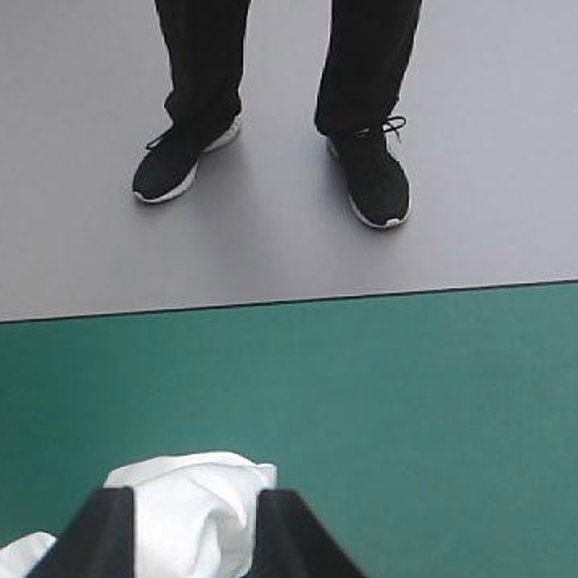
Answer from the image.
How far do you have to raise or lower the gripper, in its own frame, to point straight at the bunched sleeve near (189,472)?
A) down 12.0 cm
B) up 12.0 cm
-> A)
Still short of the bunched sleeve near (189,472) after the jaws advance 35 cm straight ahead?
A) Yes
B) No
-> B)
